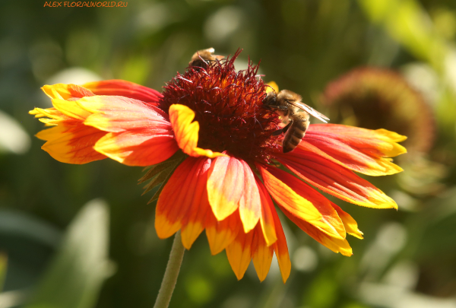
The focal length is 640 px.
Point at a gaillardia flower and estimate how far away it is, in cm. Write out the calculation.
Location: (222, 160)
Edge pixels: (36, 108), (395, 205)
Size in pixels = √((395 − 36)² + (205 − 108)²) = 372 px
True size ≈ 7.1 cm
Distance = focal length × true size / size in pixels = 640 × 7.1 / 372 = 12.2 cm
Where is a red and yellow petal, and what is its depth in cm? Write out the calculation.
Location: (337, 181)
Edge pixels: (280, 157), (397, 207)
Size in pixels = √((397 − 280)² + (207 − 157)²) = 127 px
True size ≈ 2.6 cm
Distance = focal length × true size / size in pixels = 640 × 2.6 / 127 = 13.1 cm
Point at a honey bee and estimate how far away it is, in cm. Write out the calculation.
Location: (291, 116)
Edge pixels: (280, 91), (300, 141)
Size in pixels = √((300 − 280)² + (141 − 91)²) = 54 px
True size ≈ 1.2 cm
Distance = focal length × true size / size in pixels = 640 × 1.2 / 54 = 14.2 cm
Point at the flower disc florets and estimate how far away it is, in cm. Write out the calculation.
Location: (227, 108)
Edge pixels: (177, 74), (276, 147)
Size in pixels = √((276 − 177)² + (147 − 74)²) = 123 px
True size ≈ 2.7 cm
Distance = focal length × true size / size in pixels = 640 × 2.7 / 123 = 14.0 cm
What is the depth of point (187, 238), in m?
0.108
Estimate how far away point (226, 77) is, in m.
0.144
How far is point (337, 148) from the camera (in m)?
0.138
